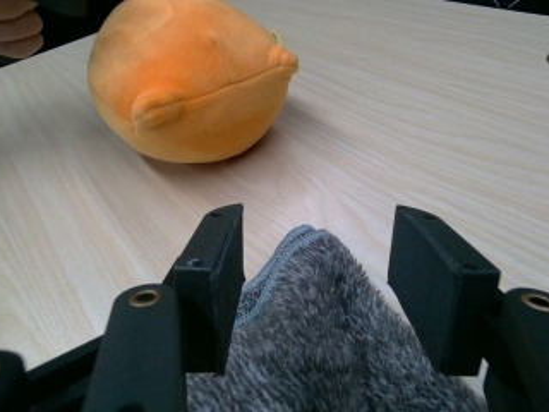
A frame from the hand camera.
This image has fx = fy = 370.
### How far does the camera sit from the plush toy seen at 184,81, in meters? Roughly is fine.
0.21 m

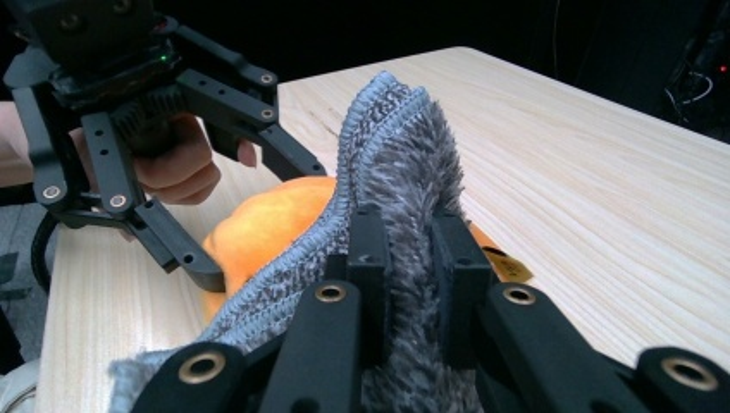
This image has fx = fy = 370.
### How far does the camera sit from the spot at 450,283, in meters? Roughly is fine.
0.07 m

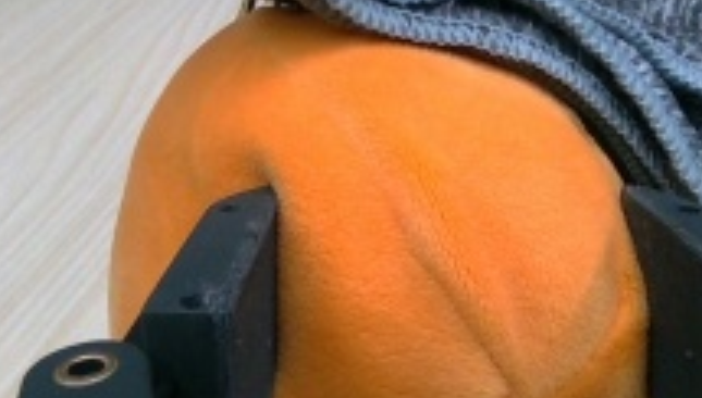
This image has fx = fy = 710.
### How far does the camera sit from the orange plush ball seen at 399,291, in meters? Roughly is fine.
0.08 m

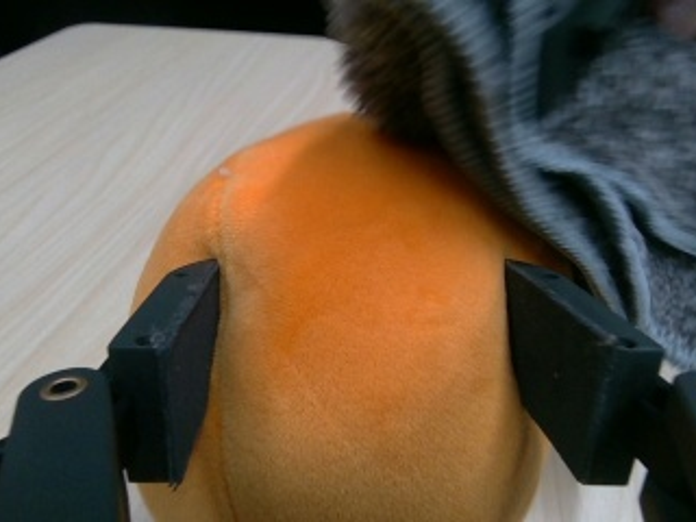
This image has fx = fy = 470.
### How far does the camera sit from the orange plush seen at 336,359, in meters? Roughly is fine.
0.08 m

